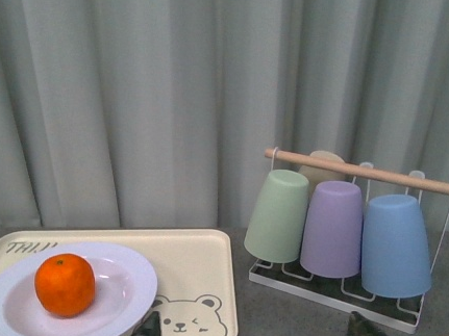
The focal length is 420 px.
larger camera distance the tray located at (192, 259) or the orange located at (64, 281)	the tray
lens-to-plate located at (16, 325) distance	0.505m
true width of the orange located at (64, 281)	0.071m
